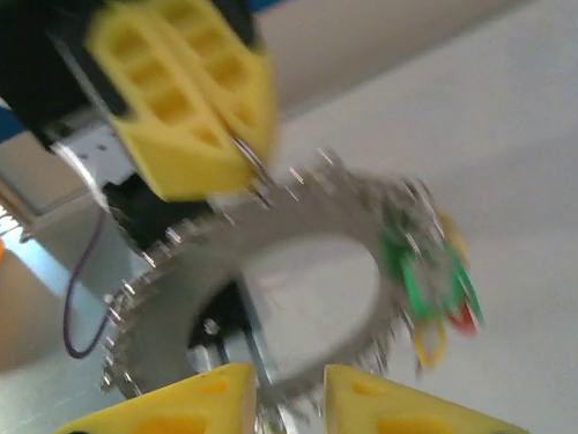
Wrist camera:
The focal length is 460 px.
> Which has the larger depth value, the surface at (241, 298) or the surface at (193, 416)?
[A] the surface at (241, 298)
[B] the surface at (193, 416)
[A]
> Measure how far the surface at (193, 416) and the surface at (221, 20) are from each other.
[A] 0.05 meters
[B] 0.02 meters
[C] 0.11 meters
[C]
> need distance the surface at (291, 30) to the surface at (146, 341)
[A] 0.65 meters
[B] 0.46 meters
[A]
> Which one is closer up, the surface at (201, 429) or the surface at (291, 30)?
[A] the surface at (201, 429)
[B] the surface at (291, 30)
[A]
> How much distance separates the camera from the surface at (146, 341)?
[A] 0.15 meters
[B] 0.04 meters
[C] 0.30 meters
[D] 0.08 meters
[A]
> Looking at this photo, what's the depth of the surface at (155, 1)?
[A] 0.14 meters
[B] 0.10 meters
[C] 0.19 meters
[A]
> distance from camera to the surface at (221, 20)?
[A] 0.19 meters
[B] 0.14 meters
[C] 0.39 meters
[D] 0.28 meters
[B]
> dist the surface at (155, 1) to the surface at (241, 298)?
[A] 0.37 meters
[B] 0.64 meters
[A]
